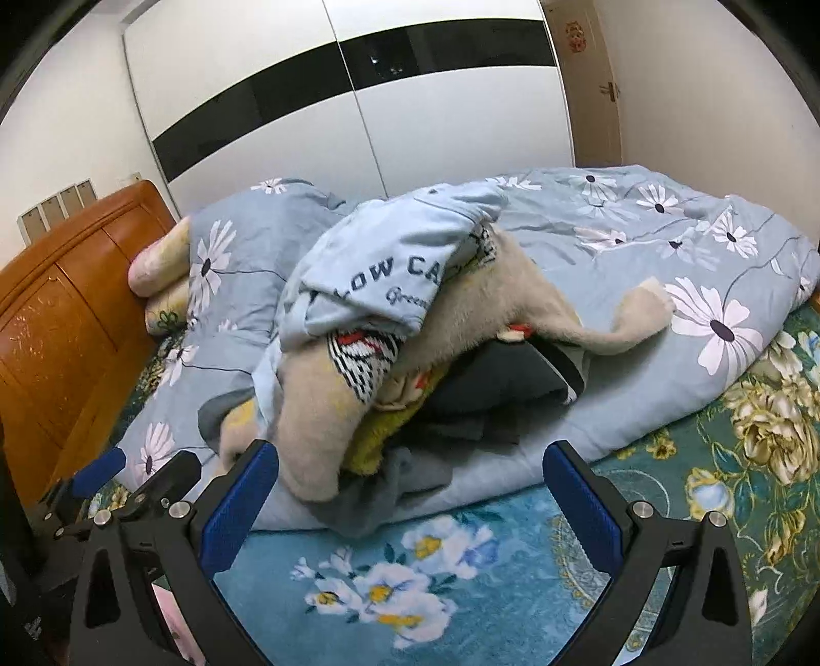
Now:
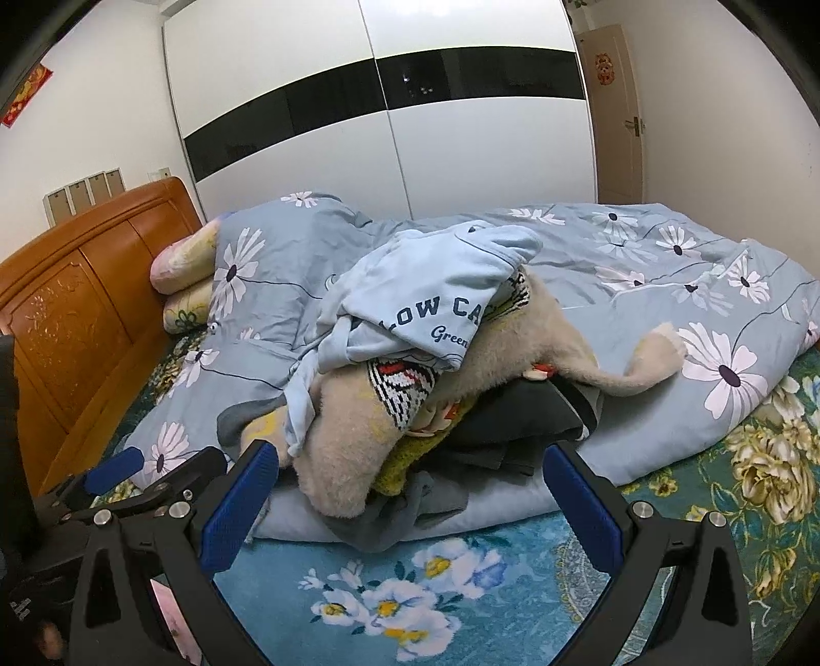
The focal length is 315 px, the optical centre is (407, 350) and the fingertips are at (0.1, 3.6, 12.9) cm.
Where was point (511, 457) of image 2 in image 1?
[493, 426]
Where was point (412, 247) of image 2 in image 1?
[371, 214]
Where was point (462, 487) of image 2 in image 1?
[444, 461]
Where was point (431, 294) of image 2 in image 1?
[384, 255]
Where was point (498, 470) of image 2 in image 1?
[480, 440]
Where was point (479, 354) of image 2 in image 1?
[446, 317]
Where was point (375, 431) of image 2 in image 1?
[336, 405]
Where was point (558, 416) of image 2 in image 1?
[539, 378]
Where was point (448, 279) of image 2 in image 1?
[402, 239]
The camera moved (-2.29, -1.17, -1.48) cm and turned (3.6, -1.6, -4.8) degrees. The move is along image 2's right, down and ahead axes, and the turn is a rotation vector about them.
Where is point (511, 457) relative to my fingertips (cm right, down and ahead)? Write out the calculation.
Match in image 1: (493, 426)
Lens distortion: too large to triangulate
Depth ≈ 29.5 cm
Right of the camera ≈ 10.5 cm
Down from the camera ≈ 10.9 cm
Offset = (right, down, depth) - fingertips = (10.5, 10.9, 29.5) - (0.1, 3.6, 12.9) = (10.4, 7.3, 16.6) cm
Is that point where the fingertips would close? no
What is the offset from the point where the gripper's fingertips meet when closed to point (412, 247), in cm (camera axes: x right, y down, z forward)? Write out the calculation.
Match in image 1: (371, 214)
Lens distortion: too large to triangulate
Depth ≈ 31.9 cm
Right of the camera ≈ 0.5 cm
Down from the camera ≈ -10.8 cm
Offset = (right, down, depth) - fingertips = (0.5, -10.8, 31.9) - (0.1, 3.6, 12.9) = (0.4, -14.4, 19.0) cm
Is that point where the fingertips would close? no
